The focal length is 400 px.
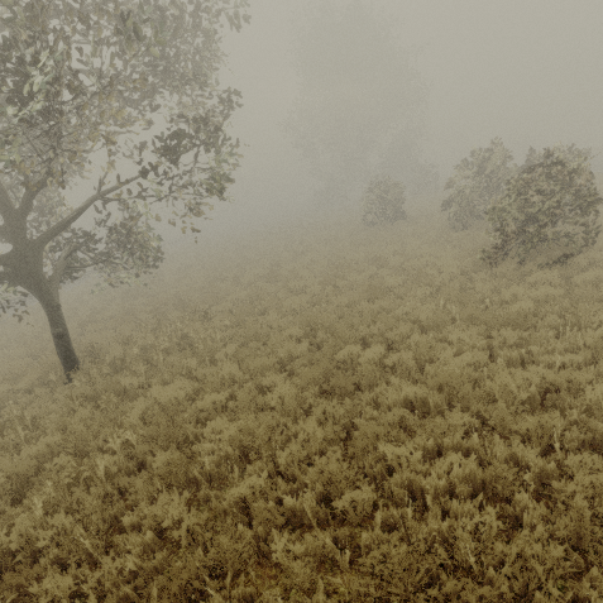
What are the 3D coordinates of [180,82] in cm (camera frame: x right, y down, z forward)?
(-340, -602, 1189)

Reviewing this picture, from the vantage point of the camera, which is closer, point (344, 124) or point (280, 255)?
point (280, 255)

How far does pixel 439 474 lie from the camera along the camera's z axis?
465cm

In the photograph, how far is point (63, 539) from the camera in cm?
508

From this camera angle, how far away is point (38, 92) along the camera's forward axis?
6.95m

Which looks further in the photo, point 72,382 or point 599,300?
point 72,382

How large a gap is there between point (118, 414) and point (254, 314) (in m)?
6.10

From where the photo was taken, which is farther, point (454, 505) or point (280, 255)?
point (280, 255)

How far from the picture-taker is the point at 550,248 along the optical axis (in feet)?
37.2

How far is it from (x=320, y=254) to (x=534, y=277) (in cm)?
1276

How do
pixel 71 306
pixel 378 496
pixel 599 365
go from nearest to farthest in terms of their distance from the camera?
pixel 378 496 → pixel 599 365 → pixel 71 306

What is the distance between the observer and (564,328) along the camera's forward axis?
802cm

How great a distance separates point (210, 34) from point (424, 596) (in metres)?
14.0

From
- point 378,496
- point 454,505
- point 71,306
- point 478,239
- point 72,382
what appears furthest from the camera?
point 71,306

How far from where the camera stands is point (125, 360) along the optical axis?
34.4 feet

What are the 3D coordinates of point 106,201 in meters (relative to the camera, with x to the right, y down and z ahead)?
(-5.50, -2.76, 11.66)

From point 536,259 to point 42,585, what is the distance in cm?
1234

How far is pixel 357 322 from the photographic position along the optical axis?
1032 centimetres

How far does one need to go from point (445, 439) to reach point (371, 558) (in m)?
2.02

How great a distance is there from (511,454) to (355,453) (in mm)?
1885

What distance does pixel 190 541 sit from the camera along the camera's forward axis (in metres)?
4.45

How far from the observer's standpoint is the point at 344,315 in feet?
37.0
